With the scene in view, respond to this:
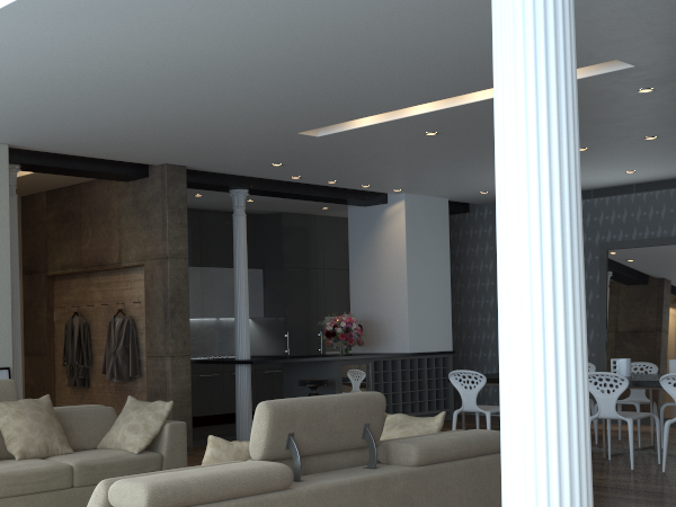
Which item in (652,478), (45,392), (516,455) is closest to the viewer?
(516,455)

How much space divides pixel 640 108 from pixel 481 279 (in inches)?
241

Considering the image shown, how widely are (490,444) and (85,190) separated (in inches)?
287

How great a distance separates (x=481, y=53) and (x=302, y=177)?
5.05 metres

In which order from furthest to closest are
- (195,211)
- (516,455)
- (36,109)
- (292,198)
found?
(195,211) > (292,198) > (36,109) > (516,455)

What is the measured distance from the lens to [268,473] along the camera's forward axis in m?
3.97

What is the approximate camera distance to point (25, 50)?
605cm

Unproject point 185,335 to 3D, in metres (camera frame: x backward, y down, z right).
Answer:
(-10.20, 0.84, -1.58)

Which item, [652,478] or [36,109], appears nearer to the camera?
[36,109]

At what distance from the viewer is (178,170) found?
10.3 metres

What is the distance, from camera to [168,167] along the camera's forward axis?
10.2 m

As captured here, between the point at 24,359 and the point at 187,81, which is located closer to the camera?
the point at 187,81

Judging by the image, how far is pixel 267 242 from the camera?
48.4 feet

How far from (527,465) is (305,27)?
14.1 ft

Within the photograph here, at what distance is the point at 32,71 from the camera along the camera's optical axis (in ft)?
21.4

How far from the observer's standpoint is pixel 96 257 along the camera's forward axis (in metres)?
11.0

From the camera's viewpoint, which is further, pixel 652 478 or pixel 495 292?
pixel 495 292

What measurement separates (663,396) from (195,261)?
248 inches

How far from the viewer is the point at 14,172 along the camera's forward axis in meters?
9.38

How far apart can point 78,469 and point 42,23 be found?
9.74 feet

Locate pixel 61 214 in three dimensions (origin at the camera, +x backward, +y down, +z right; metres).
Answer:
(-11.52, -0.46, -3.23)

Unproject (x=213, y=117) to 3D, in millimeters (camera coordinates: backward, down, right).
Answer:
(-8152, -1102, -1015)

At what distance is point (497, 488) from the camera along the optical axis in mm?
5115
